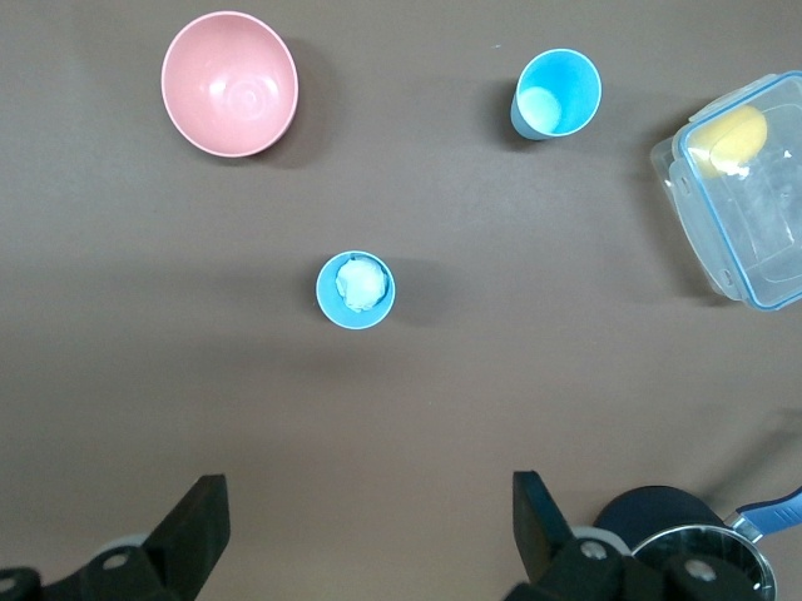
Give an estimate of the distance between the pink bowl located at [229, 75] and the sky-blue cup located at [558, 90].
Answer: 34 cm
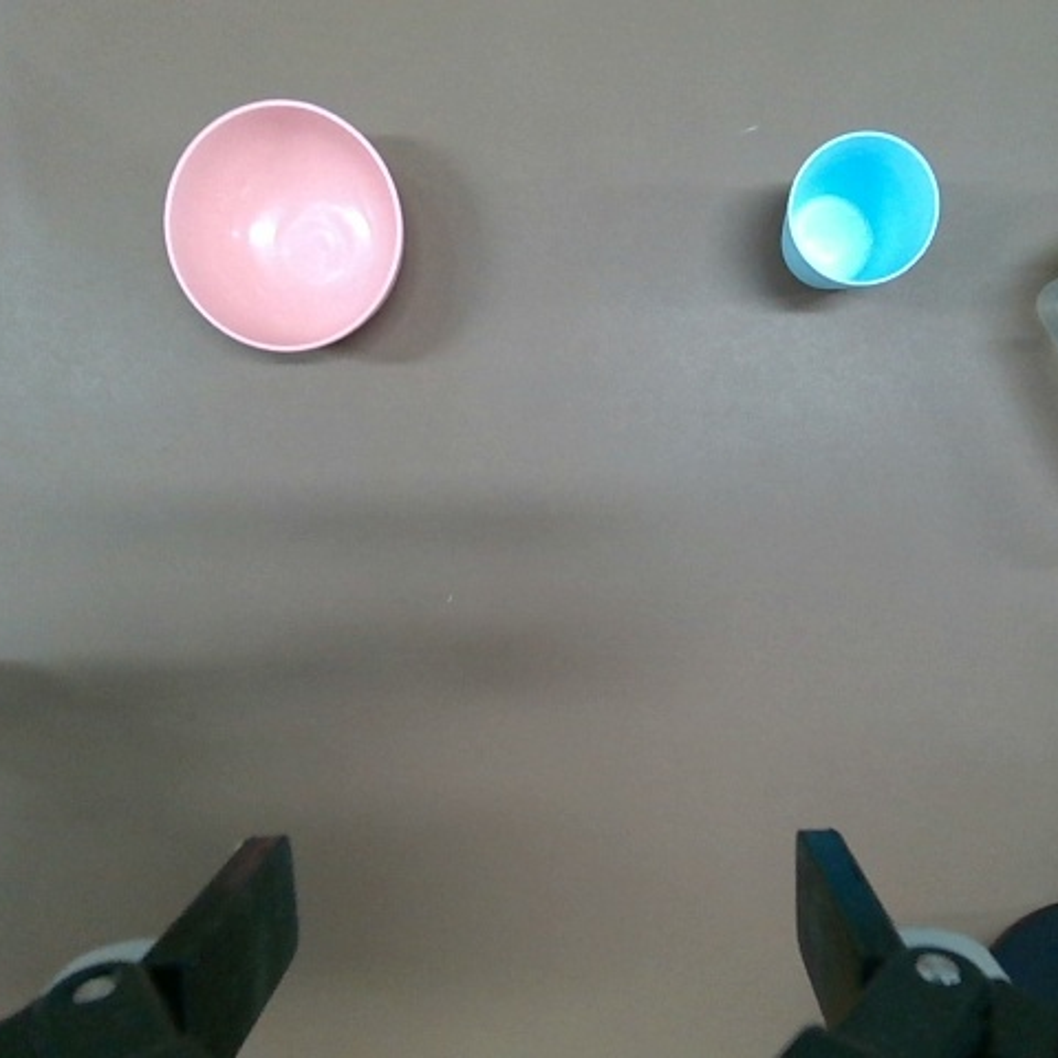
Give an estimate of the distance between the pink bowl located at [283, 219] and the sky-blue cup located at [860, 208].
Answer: 34 cm
